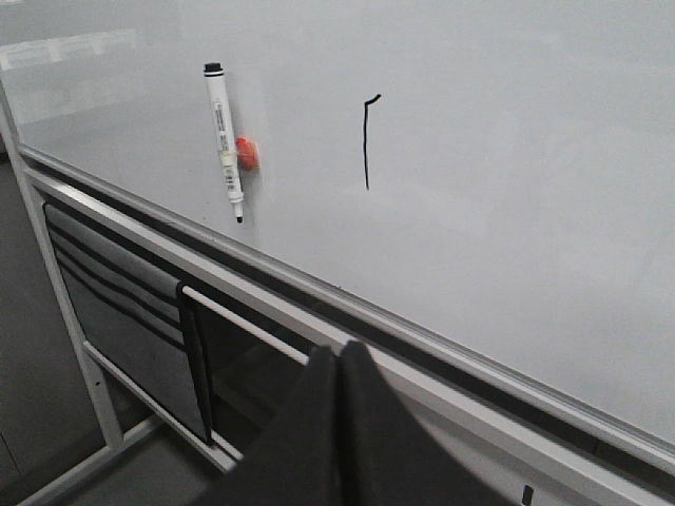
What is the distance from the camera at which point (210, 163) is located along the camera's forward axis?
491 mm

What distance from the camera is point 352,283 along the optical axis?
1.383 feet

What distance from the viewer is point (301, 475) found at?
6.7 centimetres

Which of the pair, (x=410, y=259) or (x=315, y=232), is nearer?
(x=410, y=259)

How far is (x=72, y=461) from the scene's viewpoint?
1191 mm

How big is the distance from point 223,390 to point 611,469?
0.500m

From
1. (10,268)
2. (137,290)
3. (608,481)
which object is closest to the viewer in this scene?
(608,481)

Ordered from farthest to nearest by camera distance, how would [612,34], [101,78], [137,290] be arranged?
[137,290] > [101,78] > [612,34]

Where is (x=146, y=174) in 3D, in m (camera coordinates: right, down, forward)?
(-0.220, -0.076, 0.585)

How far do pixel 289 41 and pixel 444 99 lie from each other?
0.130m

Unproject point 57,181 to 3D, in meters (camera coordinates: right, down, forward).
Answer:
(-0.437, -0.092, 0.801)

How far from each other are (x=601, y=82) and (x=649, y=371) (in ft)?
0.523

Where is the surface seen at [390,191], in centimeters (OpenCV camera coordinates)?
(3.4, -3.5, 35.8)

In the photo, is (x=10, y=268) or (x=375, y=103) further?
(x=10, y=268)

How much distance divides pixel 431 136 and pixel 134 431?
3.986ft

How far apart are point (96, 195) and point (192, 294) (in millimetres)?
225

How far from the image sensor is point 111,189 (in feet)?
2.154

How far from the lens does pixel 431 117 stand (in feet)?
1.033

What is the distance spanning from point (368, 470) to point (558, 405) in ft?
1.003

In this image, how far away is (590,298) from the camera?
0.294 metres

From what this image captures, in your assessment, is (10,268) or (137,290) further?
(10,268)

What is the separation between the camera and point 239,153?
1.453 feet

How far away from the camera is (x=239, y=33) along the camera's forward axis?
0.397 meters
